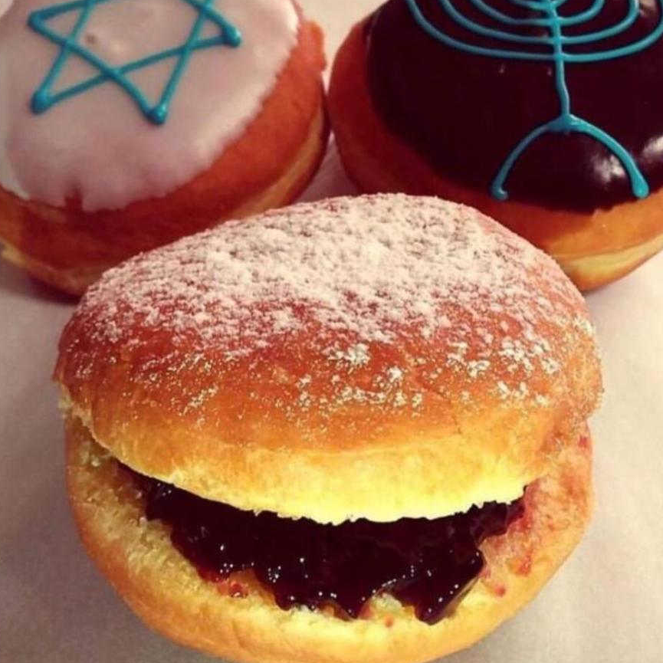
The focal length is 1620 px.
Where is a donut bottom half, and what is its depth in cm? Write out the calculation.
Position in the image: (312, 630)
Opposite edges: (97, 565), (546, 580)
Span in the image = sqrt((546 - 97)**2 + (580 - 565)**2) = 449 px
Real span ~ 7.4 cm
Depth = focal length * real span / span in the image = 1620 * 7.4 / 449 = 26.7 cm
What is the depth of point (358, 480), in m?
0.25
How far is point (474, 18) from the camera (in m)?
0.35
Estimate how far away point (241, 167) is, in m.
0.34
